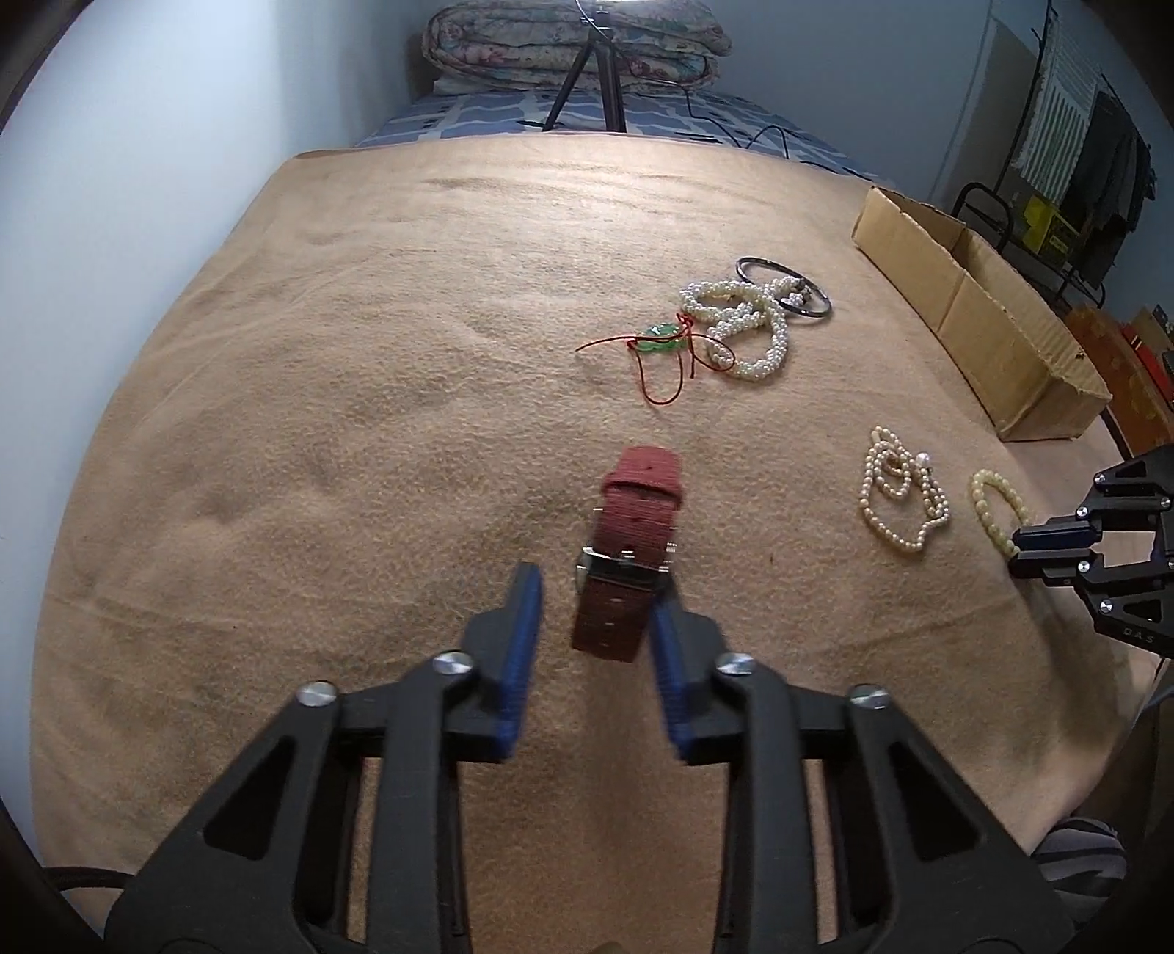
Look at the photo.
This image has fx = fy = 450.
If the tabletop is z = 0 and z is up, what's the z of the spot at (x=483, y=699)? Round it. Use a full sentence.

Relative to the tabletop, the height of the spot at (x=483, y=699) is 6 centimetres.

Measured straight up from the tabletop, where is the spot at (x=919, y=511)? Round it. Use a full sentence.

Relative to the tabletop, the height of the spot at (x=919, y=511) is 0 centimetres.

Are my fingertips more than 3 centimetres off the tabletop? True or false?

false

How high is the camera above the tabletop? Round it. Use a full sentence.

The lens's height over the tabletop is 15 centimetres.

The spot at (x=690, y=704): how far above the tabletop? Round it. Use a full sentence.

Measured up from the tabletop, the spot at (x=690, y=704) is at 7 centimetres.

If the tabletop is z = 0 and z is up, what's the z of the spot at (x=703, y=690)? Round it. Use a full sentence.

The spot at (x=703, y=690) is 7 centimetres above the tabletop.

